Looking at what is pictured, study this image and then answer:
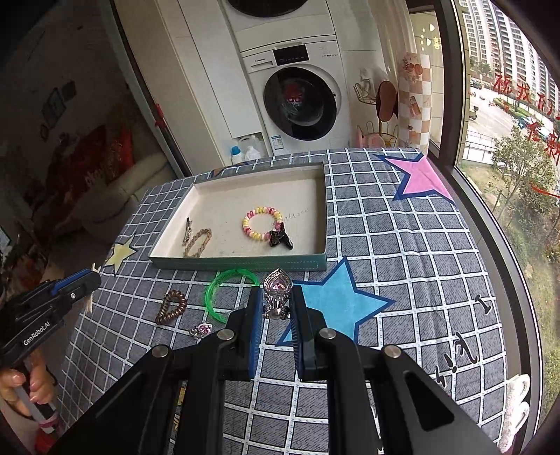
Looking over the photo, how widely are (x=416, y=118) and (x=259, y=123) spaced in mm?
1019

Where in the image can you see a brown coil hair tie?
(172, 308)

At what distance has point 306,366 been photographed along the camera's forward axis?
0.200 ft

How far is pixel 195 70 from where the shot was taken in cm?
93.6

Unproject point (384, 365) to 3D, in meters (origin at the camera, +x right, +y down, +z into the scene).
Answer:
(0.036, 0.041, 0.054)

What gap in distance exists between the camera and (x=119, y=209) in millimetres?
1052

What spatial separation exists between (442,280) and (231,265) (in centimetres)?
27.7

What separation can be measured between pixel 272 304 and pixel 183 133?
4.186 feet

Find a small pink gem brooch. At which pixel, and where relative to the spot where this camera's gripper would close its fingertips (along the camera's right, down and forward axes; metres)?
(201,329), offset (-0.090, 0.075, 0.109)

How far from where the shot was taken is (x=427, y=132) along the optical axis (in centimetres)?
74.0

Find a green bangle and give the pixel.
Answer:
(219, 294)

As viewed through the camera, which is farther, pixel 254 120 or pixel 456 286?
pixel 254 120

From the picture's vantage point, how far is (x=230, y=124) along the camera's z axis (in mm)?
1363

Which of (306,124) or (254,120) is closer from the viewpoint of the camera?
(306,124)

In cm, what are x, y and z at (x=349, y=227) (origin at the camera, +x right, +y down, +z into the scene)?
(10.8, -1.6, 29.9)

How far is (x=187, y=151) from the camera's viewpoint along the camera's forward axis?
3.804 ft

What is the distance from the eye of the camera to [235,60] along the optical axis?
3.248ft

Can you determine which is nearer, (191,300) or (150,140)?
(191,300)

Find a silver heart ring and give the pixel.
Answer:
[277, 291]

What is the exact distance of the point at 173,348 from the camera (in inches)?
9.48

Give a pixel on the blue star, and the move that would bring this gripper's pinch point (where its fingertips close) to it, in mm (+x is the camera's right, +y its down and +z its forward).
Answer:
(336,301), offset (71, 36, 104)

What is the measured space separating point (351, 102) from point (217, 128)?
2.897ft
